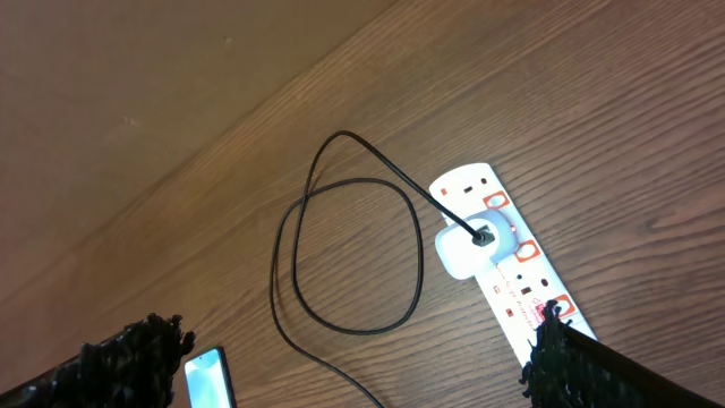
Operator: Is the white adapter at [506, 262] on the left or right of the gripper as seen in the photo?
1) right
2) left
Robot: 1
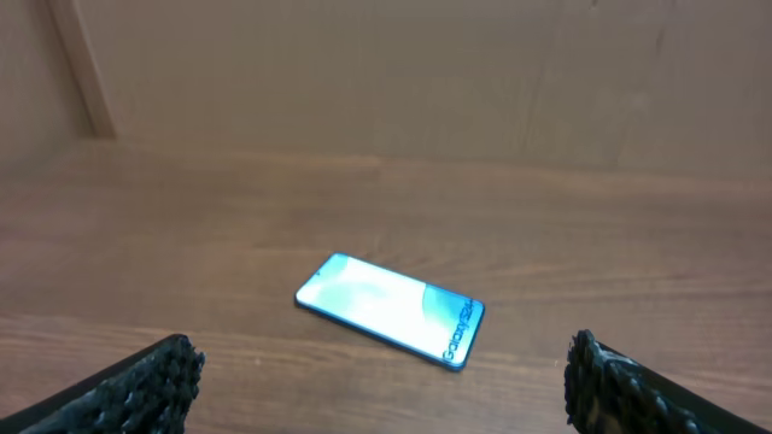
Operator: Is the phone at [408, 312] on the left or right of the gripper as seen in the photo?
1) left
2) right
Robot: 2
